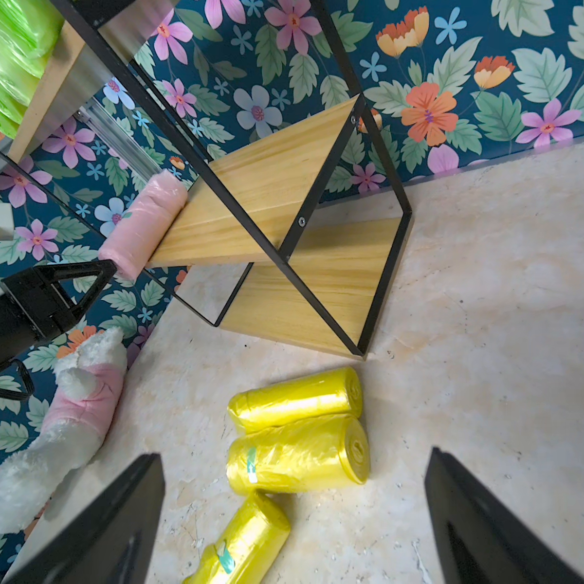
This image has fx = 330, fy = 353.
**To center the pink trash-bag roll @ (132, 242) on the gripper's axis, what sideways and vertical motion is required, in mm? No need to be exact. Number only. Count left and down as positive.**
185, 43

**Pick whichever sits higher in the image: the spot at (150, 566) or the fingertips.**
the fingertips

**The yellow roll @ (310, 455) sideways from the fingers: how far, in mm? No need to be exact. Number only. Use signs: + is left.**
-20

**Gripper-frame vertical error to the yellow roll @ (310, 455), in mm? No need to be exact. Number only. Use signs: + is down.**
159

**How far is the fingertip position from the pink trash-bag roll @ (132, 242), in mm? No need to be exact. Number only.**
358

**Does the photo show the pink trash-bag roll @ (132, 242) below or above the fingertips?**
above

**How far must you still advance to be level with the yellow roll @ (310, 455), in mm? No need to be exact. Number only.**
127

